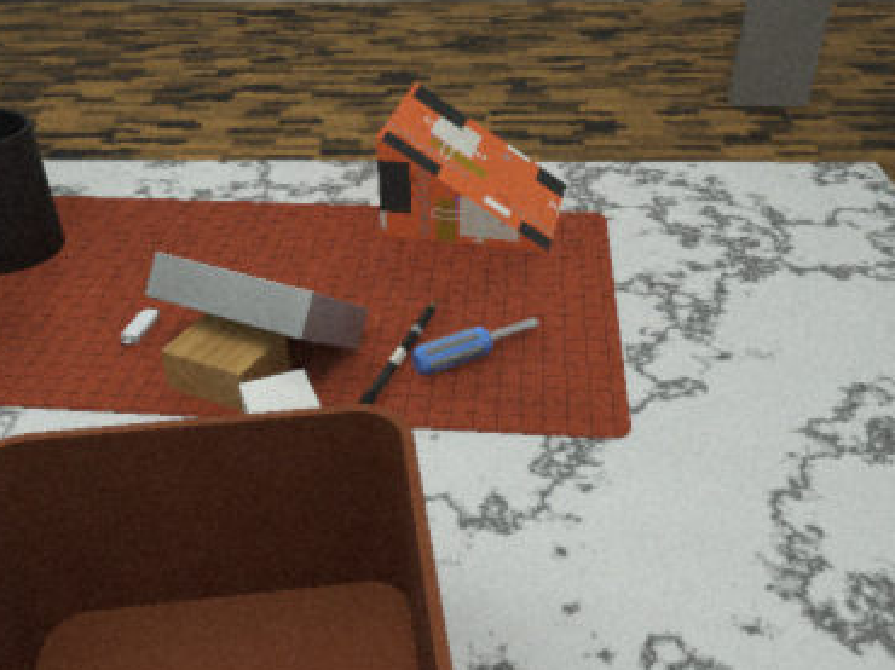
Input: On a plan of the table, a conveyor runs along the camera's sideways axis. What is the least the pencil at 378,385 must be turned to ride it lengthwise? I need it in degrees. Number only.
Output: 70
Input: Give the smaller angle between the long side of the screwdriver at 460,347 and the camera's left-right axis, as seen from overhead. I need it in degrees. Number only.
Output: 31
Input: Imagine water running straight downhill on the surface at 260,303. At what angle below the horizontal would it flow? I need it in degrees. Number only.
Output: 52
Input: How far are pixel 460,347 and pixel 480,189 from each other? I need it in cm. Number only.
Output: 19.5
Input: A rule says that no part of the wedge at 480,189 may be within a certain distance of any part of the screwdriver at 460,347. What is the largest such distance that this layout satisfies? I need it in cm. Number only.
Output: 11.8
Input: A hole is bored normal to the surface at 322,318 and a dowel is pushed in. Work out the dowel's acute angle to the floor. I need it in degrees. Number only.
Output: 0
